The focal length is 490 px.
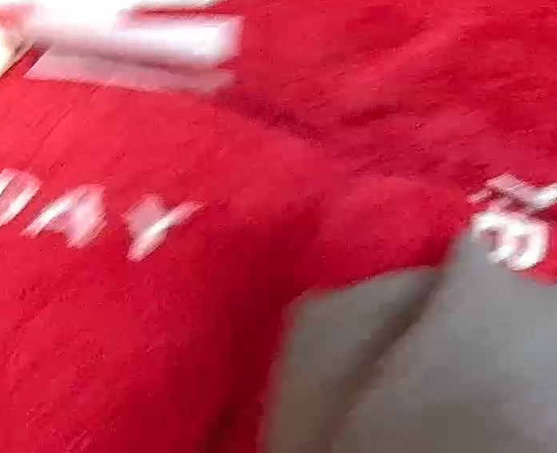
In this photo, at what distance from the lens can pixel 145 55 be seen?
10.08 inches

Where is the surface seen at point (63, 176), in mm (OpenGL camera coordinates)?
(-108, 29, -230)

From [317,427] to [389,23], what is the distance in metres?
0.169

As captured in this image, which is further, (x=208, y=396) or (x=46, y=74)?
(x=46, y=74)

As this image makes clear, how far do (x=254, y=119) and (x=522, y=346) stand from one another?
192 mm

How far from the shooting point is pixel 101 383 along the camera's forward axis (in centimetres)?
17.2

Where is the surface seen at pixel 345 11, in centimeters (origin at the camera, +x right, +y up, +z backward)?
(2.5, 9.9, -20.8)

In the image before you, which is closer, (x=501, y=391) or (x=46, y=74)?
(x=501, y=391)

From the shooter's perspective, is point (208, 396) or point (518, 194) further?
point (518, 194)

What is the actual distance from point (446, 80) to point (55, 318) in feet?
0.630

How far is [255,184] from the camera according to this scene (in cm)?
25.7

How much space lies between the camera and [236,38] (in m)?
0.231

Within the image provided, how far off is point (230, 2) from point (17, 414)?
0.640 feet

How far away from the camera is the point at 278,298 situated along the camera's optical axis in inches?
8.55

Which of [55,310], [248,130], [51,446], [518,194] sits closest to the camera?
[51,446]

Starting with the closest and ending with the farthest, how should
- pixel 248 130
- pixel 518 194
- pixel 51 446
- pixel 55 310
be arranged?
pixel 51 446 < pixel 55 310 < pixel 518 194 < pixel 248 130

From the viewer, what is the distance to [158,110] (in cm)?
27.5

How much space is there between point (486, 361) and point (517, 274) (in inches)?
2.10

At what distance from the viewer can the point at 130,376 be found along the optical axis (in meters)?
0.176

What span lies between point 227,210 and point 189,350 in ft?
0.249

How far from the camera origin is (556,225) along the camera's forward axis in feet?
0.738

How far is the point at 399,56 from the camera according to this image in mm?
210

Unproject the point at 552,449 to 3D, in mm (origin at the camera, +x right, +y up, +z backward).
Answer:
(96, -77, -141)
